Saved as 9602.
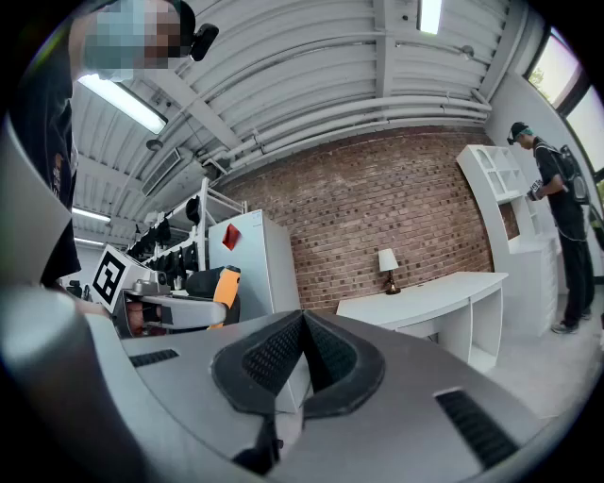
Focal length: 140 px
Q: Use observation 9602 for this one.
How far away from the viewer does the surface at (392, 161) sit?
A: 135 cm
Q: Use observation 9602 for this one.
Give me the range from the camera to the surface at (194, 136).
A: 145 cm
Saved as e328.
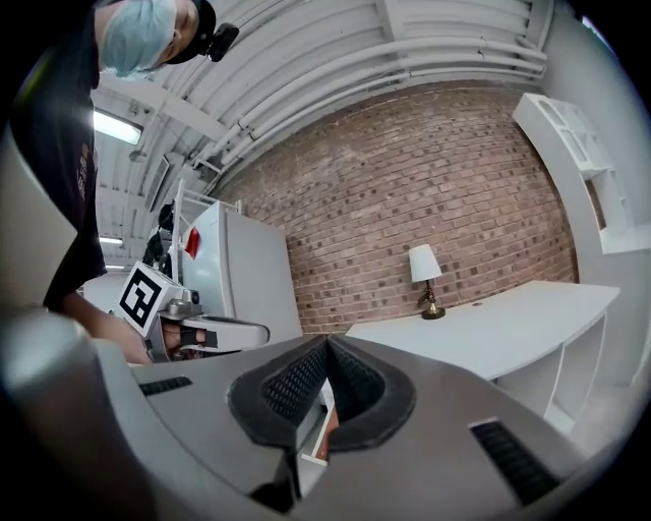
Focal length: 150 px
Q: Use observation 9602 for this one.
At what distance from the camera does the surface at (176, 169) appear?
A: 156 cm
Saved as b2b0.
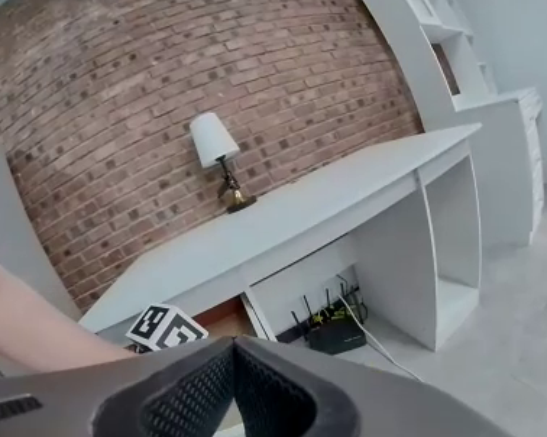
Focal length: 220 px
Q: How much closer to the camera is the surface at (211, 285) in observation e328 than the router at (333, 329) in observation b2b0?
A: 38 cm
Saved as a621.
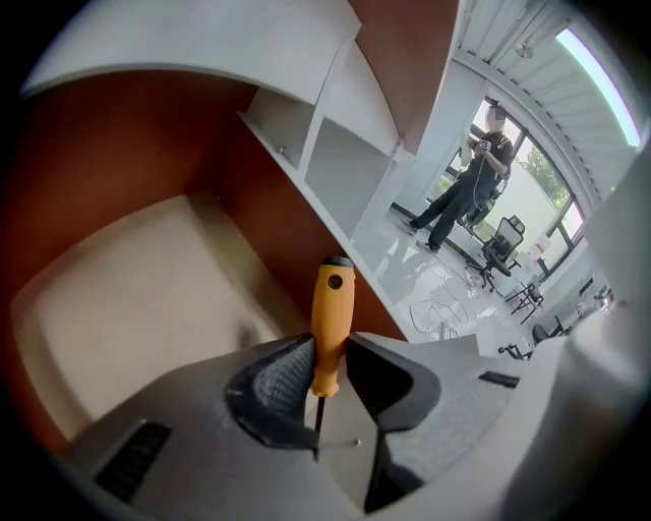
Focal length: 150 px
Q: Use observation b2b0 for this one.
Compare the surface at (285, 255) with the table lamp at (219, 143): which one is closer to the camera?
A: The surface at (285, 255)
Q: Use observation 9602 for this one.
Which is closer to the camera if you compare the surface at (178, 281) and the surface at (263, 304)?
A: The surface at (263, 304)
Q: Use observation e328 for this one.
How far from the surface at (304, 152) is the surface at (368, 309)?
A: 144 cm
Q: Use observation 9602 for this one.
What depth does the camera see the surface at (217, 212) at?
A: 149 cm
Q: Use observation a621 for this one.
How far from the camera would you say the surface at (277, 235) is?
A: 13 cm
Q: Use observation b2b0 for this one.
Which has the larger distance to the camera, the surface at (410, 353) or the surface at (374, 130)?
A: The surface at (374, 130)
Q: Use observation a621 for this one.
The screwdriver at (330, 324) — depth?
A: 9 cm
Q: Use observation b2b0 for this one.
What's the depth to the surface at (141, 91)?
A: 76 cm
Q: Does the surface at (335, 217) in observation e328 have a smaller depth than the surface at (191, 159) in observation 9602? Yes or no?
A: Yes
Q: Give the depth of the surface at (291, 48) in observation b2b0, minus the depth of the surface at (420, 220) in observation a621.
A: -107 cm
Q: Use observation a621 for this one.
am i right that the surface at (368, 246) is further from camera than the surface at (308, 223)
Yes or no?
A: Yes
